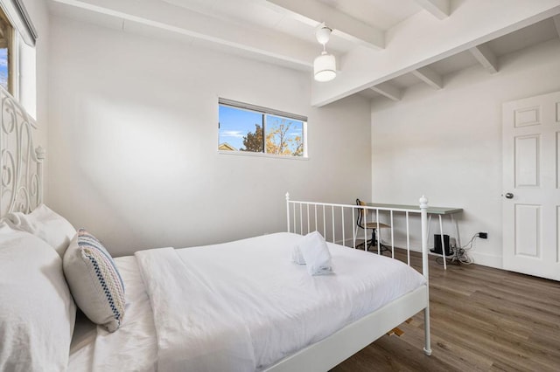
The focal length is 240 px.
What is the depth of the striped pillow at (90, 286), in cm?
87.3
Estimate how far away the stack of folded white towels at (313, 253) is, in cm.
137.0
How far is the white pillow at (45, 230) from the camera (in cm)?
112.2
